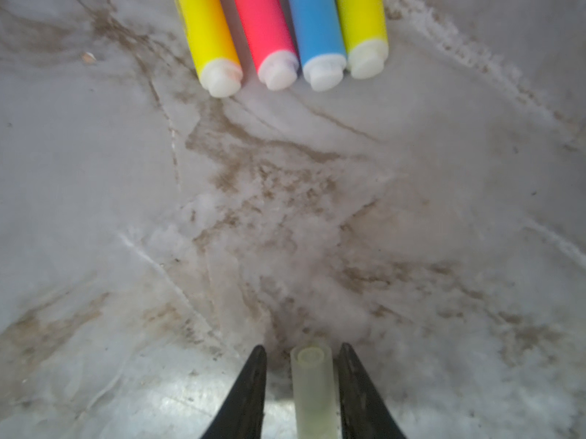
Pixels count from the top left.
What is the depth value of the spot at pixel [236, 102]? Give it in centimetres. It's roughly 9.7 cm from the lens.
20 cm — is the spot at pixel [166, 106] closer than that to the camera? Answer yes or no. yes
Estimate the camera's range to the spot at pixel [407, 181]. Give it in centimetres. Roughly 9.3 cm.
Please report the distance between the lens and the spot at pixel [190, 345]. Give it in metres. 0.102 m from the camera.
